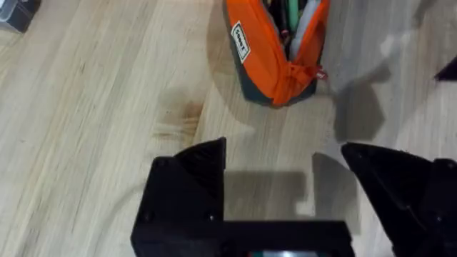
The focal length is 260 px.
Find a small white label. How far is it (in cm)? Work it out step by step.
Pixel: (243, 48)
Endpoints: (235, 25), (246, 58)
Apparent size = sqrt((246 - 235)^2 + (58 - 25)^2) = 35 px
Actual size ≈ 3.6 cm
Depth = focal length * actual size / apparent size = 260 * 3.6 / 35 = 26.7 cm
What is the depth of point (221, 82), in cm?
29.8
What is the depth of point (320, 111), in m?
0.289
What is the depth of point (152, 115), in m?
0.288
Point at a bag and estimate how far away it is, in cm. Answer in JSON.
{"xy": [278, 81], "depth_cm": 23.5}
